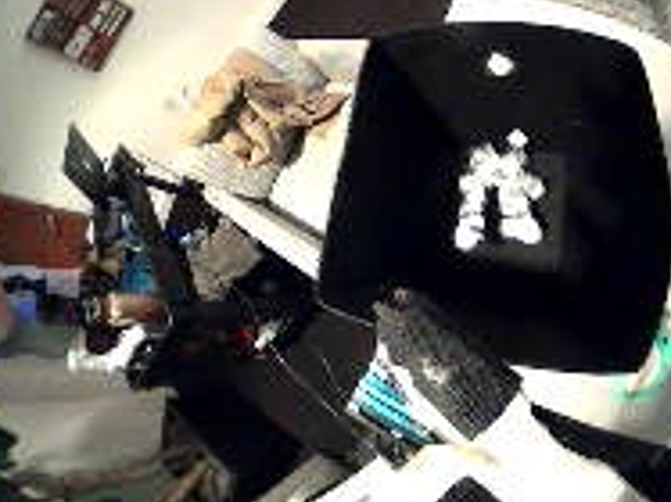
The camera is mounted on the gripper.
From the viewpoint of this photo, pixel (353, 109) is 23.2 cm away.
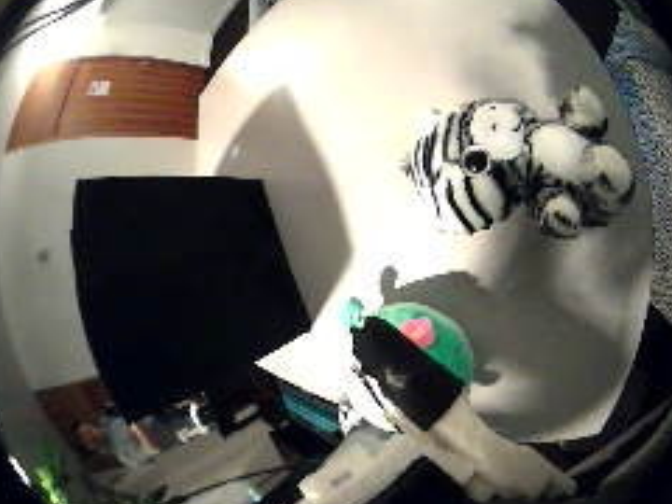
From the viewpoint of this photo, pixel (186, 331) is 19.1 cm away.
